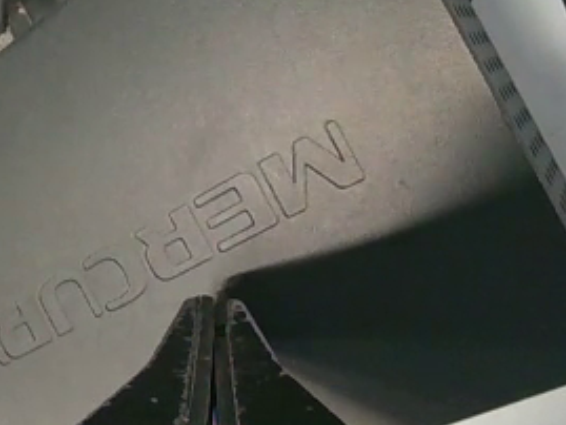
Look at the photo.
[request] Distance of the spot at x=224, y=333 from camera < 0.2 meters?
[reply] Yes.
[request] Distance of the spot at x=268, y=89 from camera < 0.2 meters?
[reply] Yes.
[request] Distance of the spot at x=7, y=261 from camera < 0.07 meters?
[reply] No.
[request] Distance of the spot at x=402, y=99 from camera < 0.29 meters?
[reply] Yes.
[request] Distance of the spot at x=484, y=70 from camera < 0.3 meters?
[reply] Yes.
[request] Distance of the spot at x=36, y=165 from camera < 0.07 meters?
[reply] No.
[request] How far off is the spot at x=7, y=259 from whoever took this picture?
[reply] About 0.171 meters.
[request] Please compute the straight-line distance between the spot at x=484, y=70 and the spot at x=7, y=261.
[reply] About 0.103 meters.
